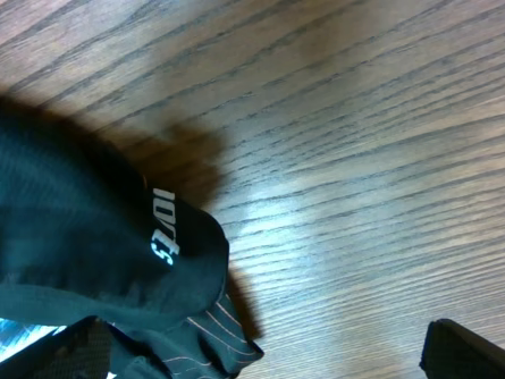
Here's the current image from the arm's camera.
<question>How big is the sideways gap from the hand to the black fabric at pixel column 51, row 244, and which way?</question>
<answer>left by 78 millimeters</answer>
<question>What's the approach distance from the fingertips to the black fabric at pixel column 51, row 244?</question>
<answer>43 millimeters</answer>
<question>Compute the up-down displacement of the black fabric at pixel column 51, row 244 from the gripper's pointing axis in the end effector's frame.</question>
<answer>up by 2 millimeters</answer>
